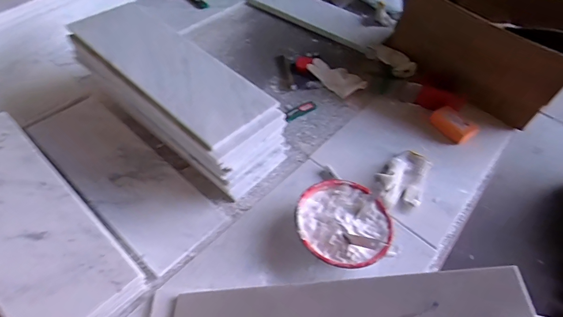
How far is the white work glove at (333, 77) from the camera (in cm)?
92.6
